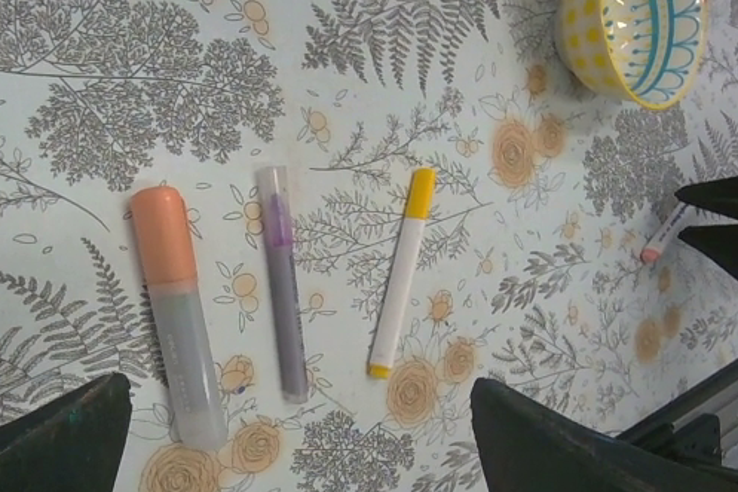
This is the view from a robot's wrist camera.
Q: Which answer, left or right, is the mistaken side of the gripper where the yellow pen at pixel (423, 180) sits in the camera view?
A: left
Q: If the orange pen at pixel (159, 211) rolls and bumps the purple pen at pixel (272, 180), does the purple pen at pixel (272, 180) get pushed right or left as the camera sees it?
A: right
Q: Would the purple pen at pixel (272, 180) have to shift right in the image to move horizontally toward the yellow pen at pixel (423, 180)?
A: yes
Q: Rotating the image by a full turn, which half holds the orange pen at pixel (159, 211), right or left?
A: left
